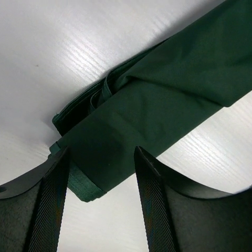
**How far is the napkin at pixel (x=159, y=100) from the end effector fingertips in centimeters? Reply in plain English.**
Estimated at 6.3 cm.

